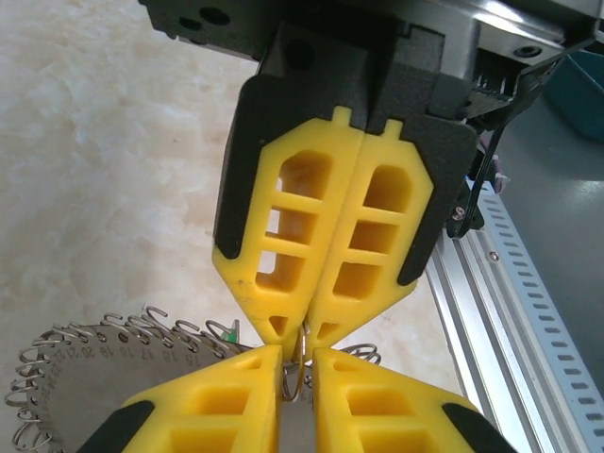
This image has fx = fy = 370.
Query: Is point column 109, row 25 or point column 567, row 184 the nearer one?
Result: point column 109, row 25
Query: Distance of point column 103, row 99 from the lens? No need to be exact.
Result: 0.31 m
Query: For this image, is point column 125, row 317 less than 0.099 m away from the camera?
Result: no
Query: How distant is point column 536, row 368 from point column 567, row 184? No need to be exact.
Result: 0.30 m
